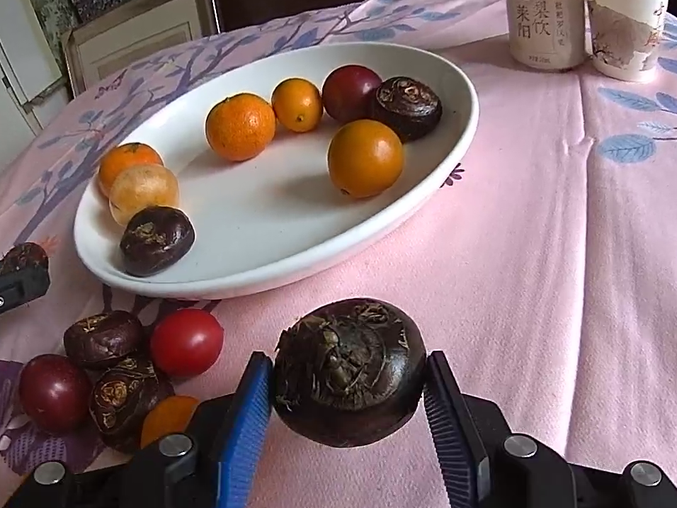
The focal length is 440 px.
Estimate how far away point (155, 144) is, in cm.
30.8
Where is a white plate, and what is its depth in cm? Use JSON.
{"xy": [270, 219], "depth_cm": 23.1}
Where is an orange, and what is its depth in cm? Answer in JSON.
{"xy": [365, 152], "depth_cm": 20.0}
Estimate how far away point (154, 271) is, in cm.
20.5
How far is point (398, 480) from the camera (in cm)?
13.0
